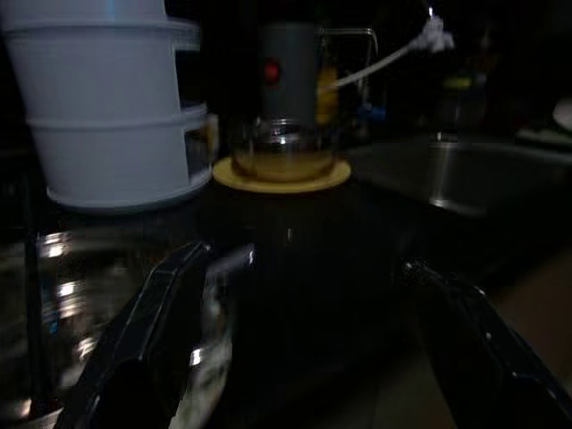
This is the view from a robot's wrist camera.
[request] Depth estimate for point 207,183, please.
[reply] approximately 556 mm
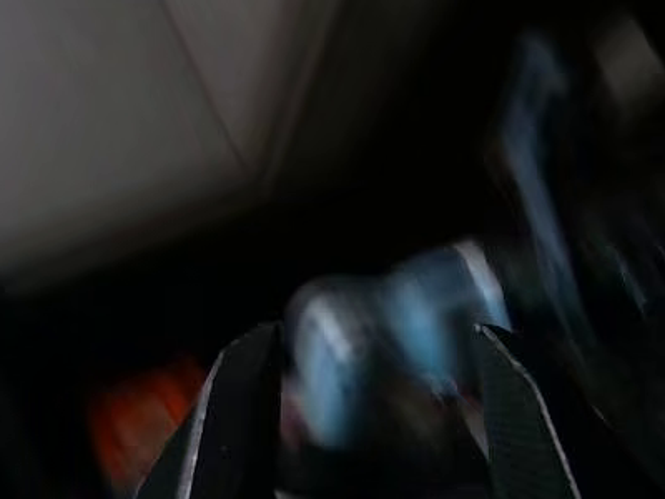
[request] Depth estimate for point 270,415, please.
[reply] approximately 85 mm
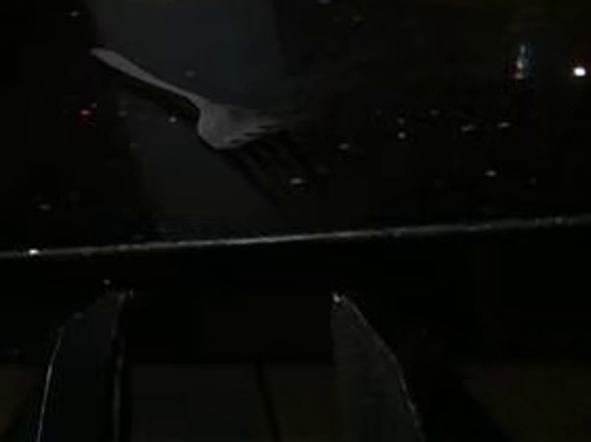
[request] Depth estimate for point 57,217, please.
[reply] approximately 267 mm
